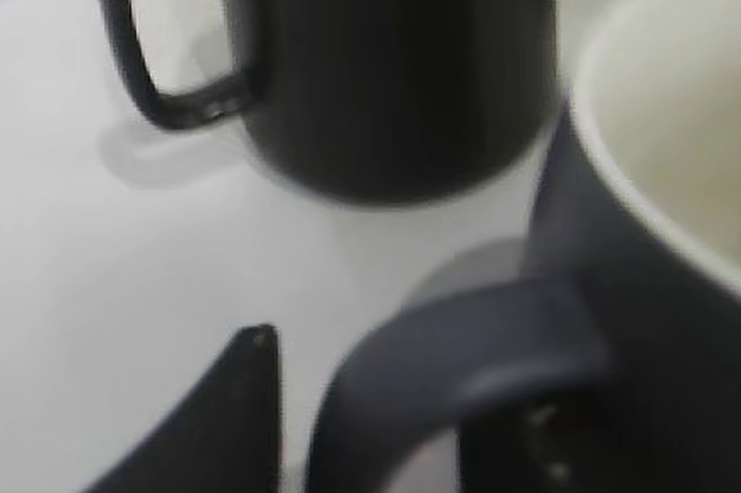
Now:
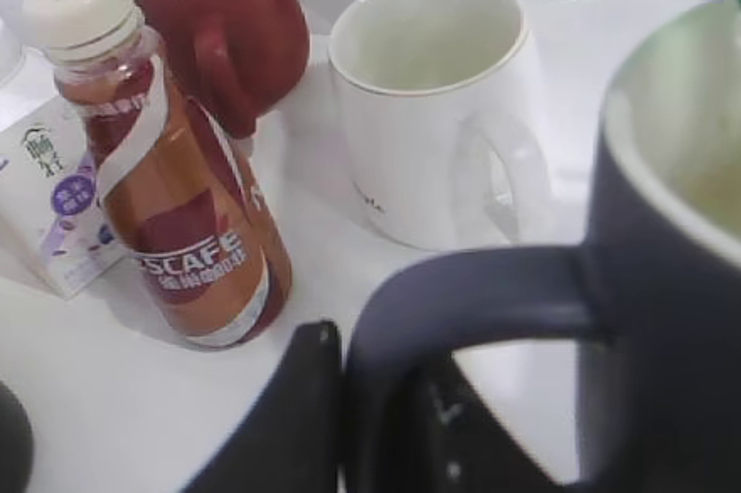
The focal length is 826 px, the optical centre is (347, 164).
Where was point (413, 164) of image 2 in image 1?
out of view
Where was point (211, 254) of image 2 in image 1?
out of view
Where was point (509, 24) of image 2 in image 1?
out of view
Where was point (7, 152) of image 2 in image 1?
out of view
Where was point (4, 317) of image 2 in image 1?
out of view
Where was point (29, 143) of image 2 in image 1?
out of view
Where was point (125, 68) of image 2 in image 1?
out of view
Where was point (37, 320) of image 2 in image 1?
out of view
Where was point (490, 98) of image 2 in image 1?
out of view
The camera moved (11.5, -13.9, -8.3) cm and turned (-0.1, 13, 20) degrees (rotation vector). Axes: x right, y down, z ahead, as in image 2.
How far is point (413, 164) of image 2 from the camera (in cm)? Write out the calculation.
Match in image 1: out of view, so can't triangulate
Depth by eye ≈ 32.4 cm
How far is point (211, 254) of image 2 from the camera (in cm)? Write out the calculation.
Match in image 1: out of view, so can't triangulate
Depth by eye ≈ 30.4 cm
